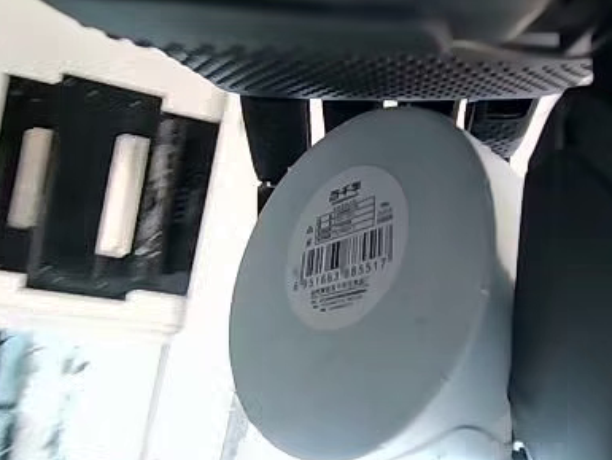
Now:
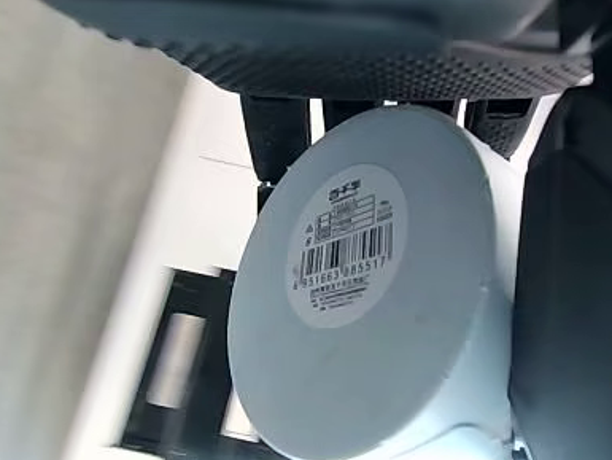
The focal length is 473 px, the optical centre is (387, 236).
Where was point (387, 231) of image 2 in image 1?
moved
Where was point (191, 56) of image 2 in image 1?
on the gripper
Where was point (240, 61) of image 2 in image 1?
on the gripper
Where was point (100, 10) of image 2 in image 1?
on the gripper
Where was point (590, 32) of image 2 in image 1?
on the gripper
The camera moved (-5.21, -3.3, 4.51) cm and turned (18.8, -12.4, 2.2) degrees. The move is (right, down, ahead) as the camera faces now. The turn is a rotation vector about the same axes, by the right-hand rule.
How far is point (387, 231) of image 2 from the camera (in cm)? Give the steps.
In image 1: it moved, so can't triangulate
Depth ≈ 8.4 cm
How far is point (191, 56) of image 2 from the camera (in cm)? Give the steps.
In image 1: it moves with the camera, so can't triangulate
Depth ≈ 7.2 cm
